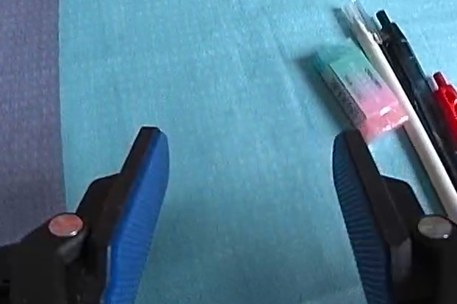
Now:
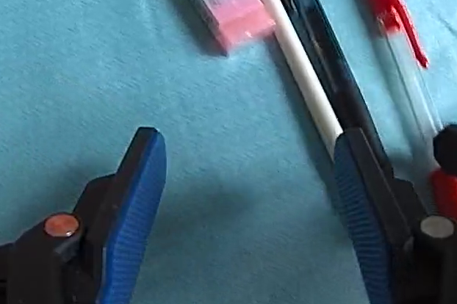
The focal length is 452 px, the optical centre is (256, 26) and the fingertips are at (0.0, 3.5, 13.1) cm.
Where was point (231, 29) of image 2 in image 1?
[376, 124]
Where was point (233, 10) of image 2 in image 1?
[376, 106]
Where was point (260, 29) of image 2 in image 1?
[397, 123]
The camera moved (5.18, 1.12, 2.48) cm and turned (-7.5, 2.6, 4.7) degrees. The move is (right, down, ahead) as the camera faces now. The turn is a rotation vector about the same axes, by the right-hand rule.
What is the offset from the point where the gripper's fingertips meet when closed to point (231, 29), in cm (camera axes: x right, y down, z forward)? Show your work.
In image 1: (376, 124)
Lens distortion: small
With the camera's turn undone = (376, 124) rotated by (7.5, -2.6, -4.7) degrees = (357, 54)
Disparity in x = 357 - 231 = 126 px
Pixels from centre = 357 - 256 = 101 px
Depth = (focal length * move right - pixels from centre * move ahead) / disparity = (452 * 5.18 - 101 * 2.48) / 126 = (2341.36 - 250.48) / 126 = 2090.88 / 126 = 16.6 cm
Right of the camera = (x - centre x) * depth / focal length = (231 - 256) * 16.6 / 452 = -0.9 cm
Down from the camera = (y - centre y) * depth / focal length = (29 - 26) * 16.6 / 452 = 0.1 cm
From the fingertips = (right, down, depth) - fingertips = (-0.9, 0.1, 16.6) - (0.0, 3.5, 13.1) = (-0.9, -3.4, 3.5) cm
Would closing now pinch that exact spot? no
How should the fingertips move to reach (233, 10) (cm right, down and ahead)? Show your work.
In image 1: (376, 106)
Lens distortion: small
With the camera's turn undone = (376, 106) rotated by (7.5, -2.6, -4.7) degrees = (356, 37)
Disparity in x = 356 - 233 = 123 px
Pixels from centre = 356 - 256 = 100 px
Depth = (focal length * move right - pixels from centre * move ahead) / disparity = (452 * 5.18 - 100 * 2.48) / 123 = (2341.36 - 248) / 123 = 2093.36 / 123 = 17.0 cm
Right of the camera = (x - centre x) * depth / focal length = (233 - 256) * 17.0 / 452 = -0.9 cm
Down from the camera = (y - centre y) * depth / focal length = (10 - 26) * 17.0 / 452 = -0.6 cm
From the fingertips = (right, down, depth) - fingertips = (-0.9, -0.6, 17.0) - (0.0, 3.5, 13.1) = (-0.9, -4.1, 3.9) cm
Would closing now pinch that exact spot? no
